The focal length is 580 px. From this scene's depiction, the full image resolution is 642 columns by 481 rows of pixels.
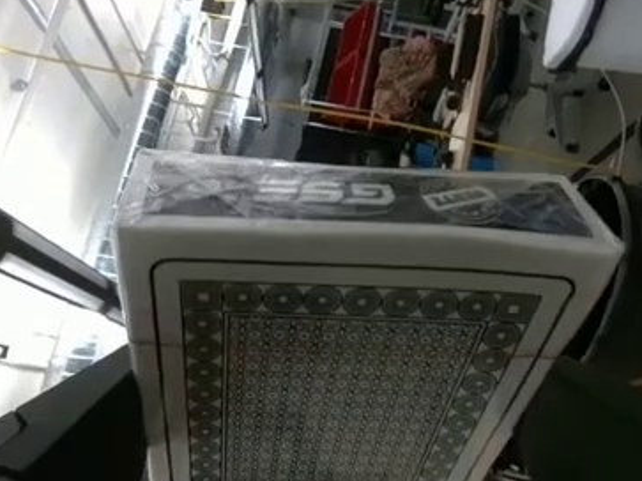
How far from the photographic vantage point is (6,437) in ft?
0.21

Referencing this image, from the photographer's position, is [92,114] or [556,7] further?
[92,114]

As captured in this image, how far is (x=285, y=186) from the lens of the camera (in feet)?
0.26

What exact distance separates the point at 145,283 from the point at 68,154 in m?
3.98

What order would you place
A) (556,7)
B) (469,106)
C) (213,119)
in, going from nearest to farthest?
(556,7) < (469,106) < (213,119)

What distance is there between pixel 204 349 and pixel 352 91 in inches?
156.56

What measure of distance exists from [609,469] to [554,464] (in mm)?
13

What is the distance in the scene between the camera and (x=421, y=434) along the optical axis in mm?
98

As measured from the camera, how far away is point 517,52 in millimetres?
3063

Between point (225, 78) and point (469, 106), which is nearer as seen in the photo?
point (469, 106)

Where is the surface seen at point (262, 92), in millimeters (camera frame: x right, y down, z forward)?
(-560, -1369, 5347)

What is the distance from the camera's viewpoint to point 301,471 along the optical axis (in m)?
0.10

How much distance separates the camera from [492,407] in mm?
95

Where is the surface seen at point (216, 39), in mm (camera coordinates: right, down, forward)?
(-935, -1766, 5049)

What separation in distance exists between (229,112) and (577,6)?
3.68 meters

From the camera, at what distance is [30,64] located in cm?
315.3

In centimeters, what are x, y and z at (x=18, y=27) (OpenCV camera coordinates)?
(-167.7, -118.0, 306.7)

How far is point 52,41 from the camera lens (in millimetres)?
3224

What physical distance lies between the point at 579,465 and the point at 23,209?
12.069 ft

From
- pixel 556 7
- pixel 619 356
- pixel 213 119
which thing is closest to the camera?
pixel 619 356

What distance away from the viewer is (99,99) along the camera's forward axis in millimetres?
3892

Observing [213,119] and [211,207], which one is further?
[213,119]

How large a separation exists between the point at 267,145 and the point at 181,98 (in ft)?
2.83
